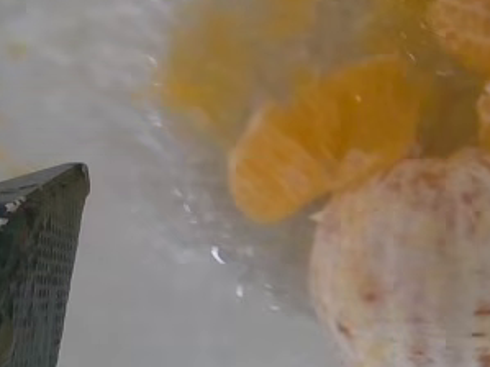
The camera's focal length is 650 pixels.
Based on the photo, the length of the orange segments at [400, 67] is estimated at 47 millimeters.
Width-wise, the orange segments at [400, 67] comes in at 25 millimeters.
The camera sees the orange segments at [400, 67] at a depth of 133 millimeters.
